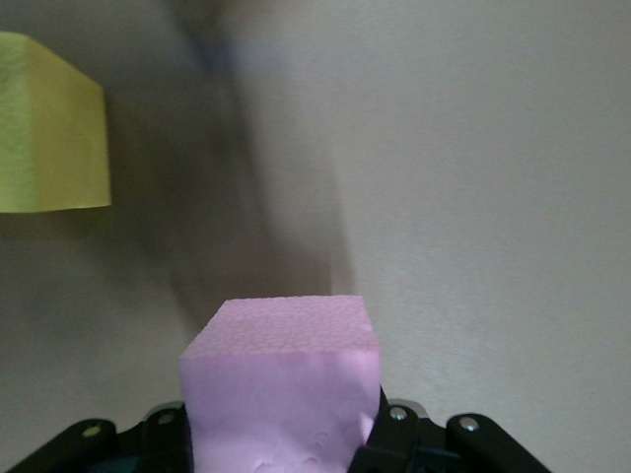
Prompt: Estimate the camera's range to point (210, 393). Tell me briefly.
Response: Its depth is about 113 mm.

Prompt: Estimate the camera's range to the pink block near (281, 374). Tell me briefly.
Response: Its depth is about 112 mm.

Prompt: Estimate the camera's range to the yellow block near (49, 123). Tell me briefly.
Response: Its depth is about 137 mm.

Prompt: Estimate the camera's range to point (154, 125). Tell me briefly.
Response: Its depth is about 187 mm.

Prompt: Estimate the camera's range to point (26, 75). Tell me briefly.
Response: Its depth is about 124 mm.

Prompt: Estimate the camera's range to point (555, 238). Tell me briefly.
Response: Its depth is about 197 mm.

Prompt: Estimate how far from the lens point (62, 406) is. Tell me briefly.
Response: Somewhere near 199 mm.

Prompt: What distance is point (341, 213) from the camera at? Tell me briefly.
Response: 194 mm or so.

